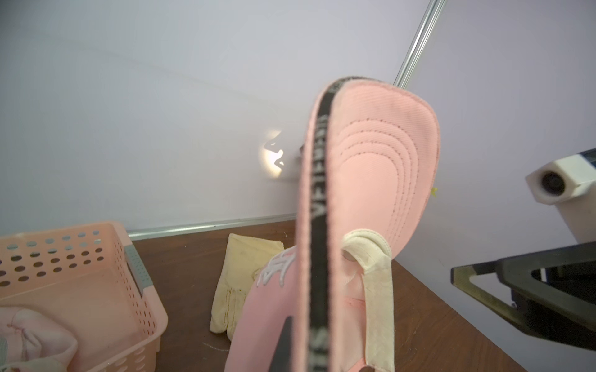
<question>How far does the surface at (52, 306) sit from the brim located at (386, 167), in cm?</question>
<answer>42.7 cm</answer>
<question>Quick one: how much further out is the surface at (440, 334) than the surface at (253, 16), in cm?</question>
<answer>8.9 cm</answer>
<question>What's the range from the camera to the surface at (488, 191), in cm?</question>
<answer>50.1 cm</answer>
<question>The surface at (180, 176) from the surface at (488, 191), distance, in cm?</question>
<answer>70.1 cm</answer>
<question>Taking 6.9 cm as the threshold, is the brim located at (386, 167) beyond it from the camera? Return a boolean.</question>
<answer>true</answer>
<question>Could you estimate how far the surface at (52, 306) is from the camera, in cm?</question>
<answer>27.1 cm</answer>
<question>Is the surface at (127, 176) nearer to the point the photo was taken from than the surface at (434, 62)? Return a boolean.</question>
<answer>true</answer>
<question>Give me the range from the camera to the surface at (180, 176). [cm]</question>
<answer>42.8 cm</answer>
